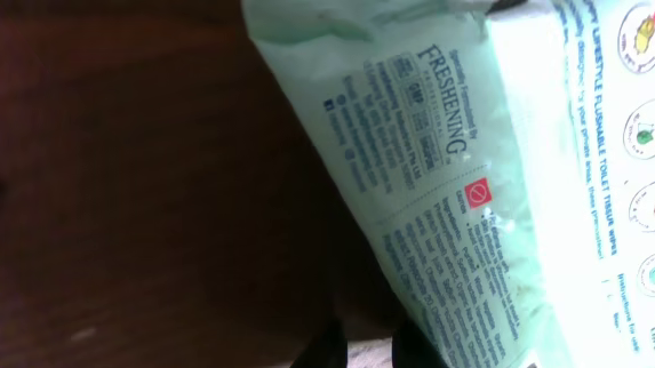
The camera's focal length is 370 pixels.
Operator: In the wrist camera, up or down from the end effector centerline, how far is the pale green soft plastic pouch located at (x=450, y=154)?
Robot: 49 mm up
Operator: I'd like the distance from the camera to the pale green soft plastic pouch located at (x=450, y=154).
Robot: ~72 mm
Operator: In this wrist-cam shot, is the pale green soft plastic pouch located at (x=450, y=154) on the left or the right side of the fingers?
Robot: Right
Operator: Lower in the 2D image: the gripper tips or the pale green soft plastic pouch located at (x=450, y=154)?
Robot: The gripper tips
